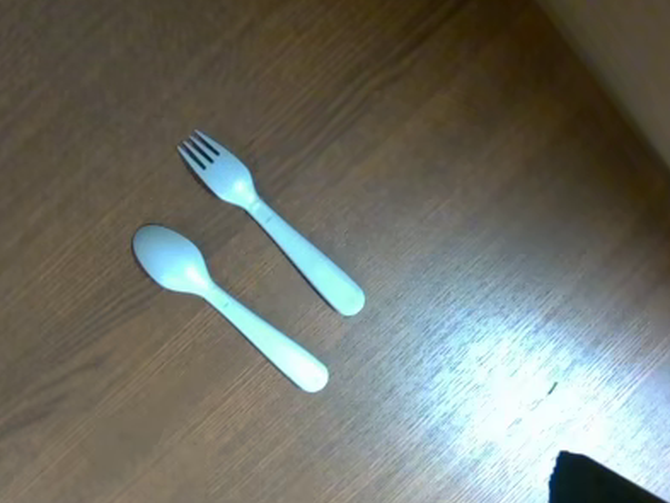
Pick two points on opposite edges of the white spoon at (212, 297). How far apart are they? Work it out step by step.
True size ~ 15.7 cm
Edge pixels: (140, 231), (313, 391)
Apparent size = sqrt((313 - 140)**2 + (391 - 231)**2) = 236 px
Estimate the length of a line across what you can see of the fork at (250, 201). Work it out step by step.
True size ~ 15.8 cm
Edge pixels: (188, 139), (358, 309)
Apparent size = sqrt((358 - 188)**2 + (309 - 139)**2) = 240 px
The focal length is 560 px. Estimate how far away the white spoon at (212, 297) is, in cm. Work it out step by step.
Depth = focal length * true size / apparent size = 560 * 15.7 / 236 = 37.3 cm
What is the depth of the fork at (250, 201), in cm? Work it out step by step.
Depth = focal length * true size / apparent size = 560 * 15.8 / 240 = 36.9 cm
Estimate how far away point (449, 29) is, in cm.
36.8
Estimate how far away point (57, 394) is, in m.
0.362
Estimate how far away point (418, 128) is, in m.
0.372
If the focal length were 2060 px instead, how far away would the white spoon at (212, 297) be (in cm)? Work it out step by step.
Depth = focal length * true size / apparent size = 2060 * 15.7 / 236 = 137.0 cm
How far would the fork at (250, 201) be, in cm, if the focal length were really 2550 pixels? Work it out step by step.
Depth = focal length * true size / apparent size = 2550 * 15.8 / 240 = 167.9 cm
